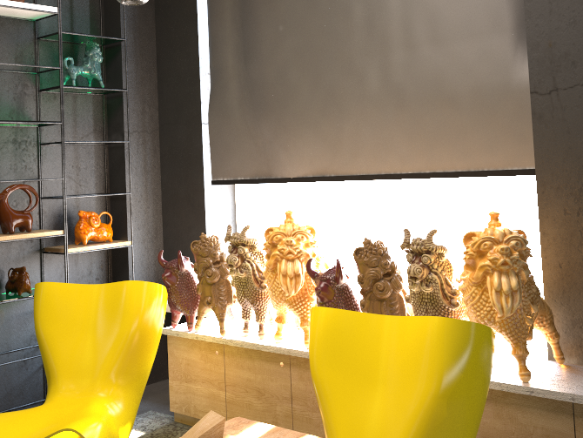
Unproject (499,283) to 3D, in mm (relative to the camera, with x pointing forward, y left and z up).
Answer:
(2954, -777, -237)

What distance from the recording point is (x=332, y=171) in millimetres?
4333

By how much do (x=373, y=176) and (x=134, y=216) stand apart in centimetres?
180

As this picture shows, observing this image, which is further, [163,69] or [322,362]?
[163,69]

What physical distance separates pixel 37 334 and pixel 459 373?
2130 millimetres

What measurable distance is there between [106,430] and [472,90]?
2248 mm

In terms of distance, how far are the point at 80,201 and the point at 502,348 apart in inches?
112

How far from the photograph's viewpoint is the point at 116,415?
3557 mm

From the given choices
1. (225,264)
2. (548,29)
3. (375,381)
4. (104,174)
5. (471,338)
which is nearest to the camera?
(471,338)

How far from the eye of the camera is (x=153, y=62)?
523 centimetres

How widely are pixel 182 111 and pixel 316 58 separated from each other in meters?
1.19

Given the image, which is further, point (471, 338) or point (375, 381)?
point (375, 381)

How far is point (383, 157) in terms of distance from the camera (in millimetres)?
4099

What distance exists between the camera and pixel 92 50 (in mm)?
4872

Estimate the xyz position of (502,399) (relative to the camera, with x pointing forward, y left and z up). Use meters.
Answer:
(3.11, -0.82, -0.69)

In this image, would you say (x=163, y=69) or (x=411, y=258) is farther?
(x=163, y=69)

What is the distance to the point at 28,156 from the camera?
474 centimetres

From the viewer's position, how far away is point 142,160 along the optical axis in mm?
5181

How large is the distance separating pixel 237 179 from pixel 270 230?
3.64 feet

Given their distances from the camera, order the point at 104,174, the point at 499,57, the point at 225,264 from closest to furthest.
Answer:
1. the point at 499,57
2. the point at 225,264
3. the point at 104,174

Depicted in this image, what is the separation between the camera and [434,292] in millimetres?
3263

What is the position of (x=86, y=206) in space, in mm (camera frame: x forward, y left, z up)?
(5073, 1348, 81)

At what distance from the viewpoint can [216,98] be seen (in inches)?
193
